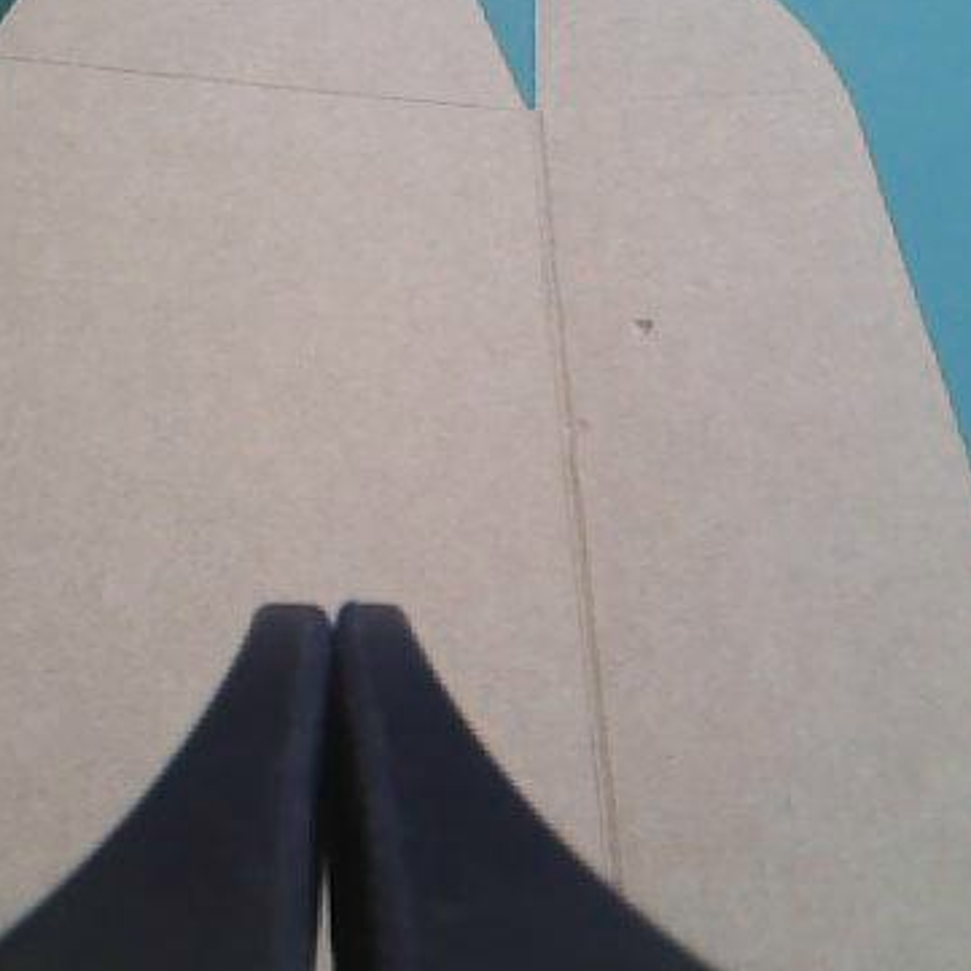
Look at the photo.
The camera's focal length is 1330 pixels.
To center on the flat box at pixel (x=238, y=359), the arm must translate left.
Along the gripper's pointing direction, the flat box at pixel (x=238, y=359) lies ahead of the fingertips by 9.1 inches.
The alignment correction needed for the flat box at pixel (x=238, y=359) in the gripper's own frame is 0.9 inches to the left and 2.2 inches down.
